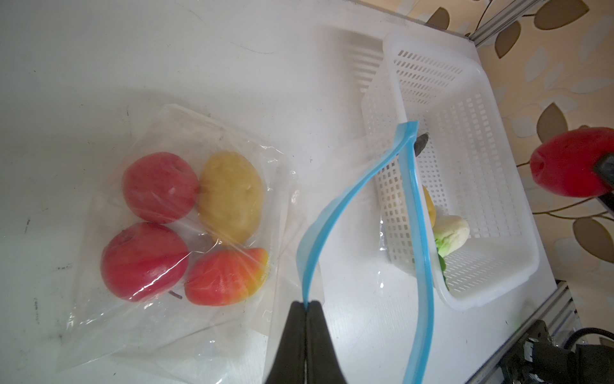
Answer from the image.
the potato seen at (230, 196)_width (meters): 0.06
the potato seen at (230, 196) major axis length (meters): 0.09
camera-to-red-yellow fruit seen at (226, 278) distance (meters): 0.20
